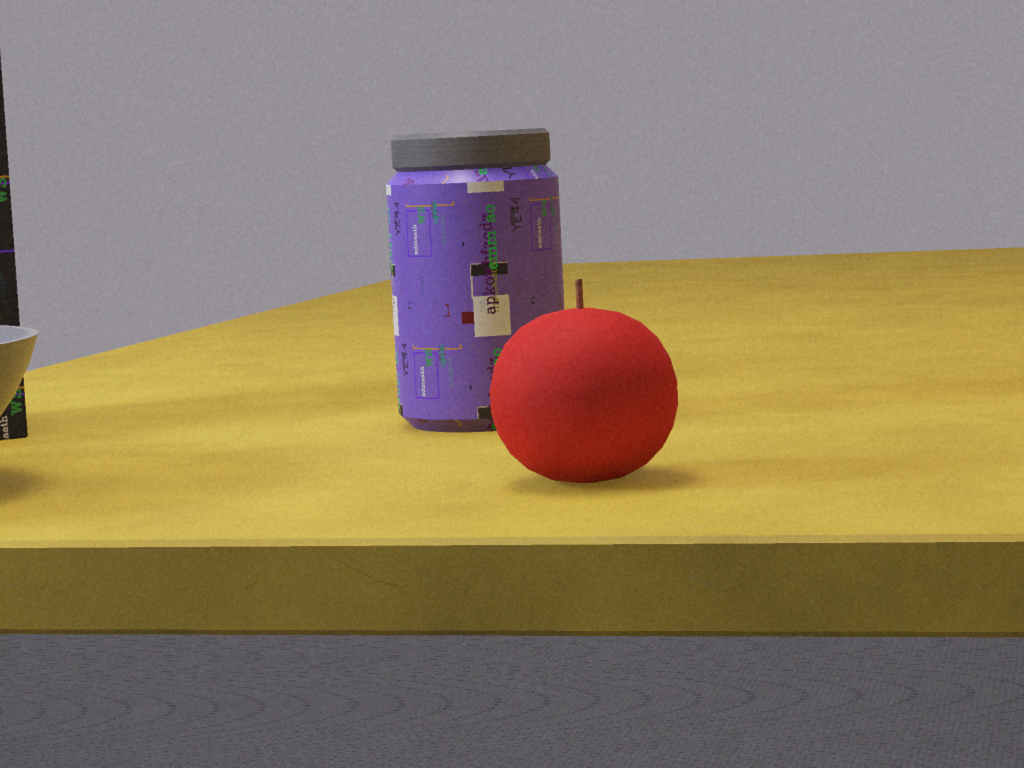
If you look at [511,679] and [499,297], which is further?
[511,679]

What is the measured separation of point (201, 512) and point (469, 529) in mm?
108

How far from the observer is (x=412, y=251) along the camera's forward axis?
961mm

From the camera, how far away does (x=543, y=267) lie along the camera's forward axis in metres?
0.964

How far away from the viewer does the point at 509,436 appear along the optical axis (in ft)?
2.622

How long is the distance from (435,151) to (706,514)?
27.0 centimetres

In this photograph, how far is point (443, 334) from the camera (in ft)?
3.139

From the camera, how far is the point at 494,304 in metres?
0.953

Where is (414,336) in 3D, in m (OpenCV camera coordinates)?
(-0.039, -0.019, 0.965)

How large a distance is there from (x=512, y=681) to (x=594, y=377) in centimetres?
344.2

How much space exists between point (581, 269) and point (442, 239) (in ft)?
3.513

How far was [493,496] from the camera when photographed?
793 mm

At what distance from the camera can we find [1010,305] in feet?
4.738

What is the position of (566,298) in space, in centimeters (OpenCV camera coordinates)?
(3.9, -6.0, 168.8)

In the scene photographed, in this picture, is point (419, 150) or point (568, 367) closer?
point (568, 367)

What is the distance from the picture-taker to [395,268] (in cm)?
97.3

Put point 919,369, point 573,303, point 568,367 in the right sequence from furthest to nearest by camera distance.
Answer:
point 573,303
point 919,369
point 568,367

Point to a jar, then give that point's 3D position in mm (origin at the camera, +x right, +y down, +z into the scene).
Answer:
[468, 264], at (-17, -48, 951)
